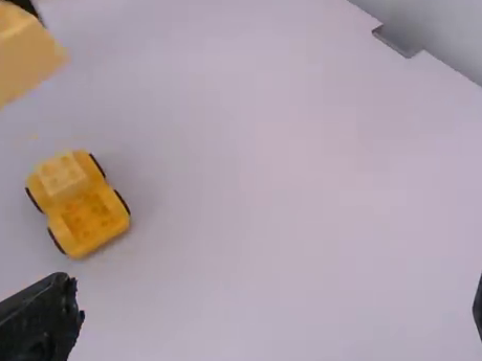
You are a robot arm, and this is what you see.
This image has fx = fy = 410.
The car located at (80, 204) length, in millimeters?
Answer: 87
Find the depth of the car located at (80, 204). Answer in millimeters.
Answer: 342
